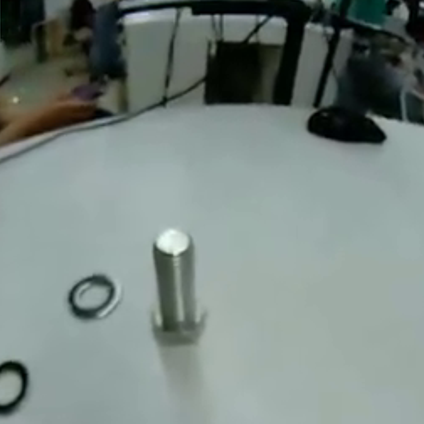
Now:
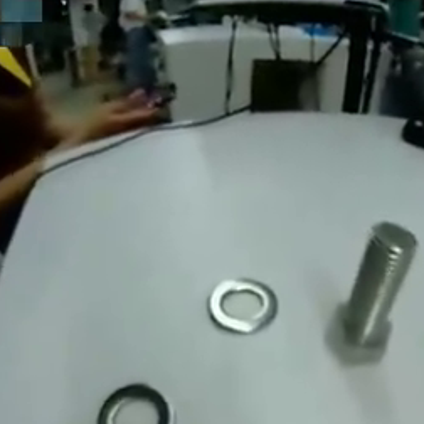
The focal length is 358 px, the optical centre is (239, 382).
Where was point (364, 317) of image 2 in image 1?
[173, 307]
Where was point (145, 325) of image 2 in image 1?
[26, 315]
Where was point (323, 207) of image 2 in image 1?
[194, 204]
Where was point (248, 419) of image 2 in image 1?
[85, 388]
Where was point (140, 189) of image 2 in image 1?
[47, 191]
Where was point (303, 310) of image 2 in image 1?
[145, 300]
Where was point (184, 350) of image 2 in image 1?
[49, 335]
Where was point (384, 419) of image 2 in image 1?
[192, 392]
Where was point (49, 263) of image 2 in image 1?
out of view
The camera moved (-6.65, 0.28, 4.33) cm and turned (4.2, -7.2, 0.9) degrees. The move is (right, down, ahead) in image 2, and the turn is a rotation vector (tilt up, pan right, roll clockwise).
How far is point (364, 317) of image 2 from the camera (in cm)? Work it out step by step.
In image 1: (173, 307)
Lens distortion: too large to triangulate
Estimated depth ≈ 14.8 cm
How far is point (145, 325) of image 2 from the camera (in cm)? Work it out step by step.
In image 1: (26, 315)
Lens distortion: too large to triangulate
Estimated depth ≈ 18.3 cm
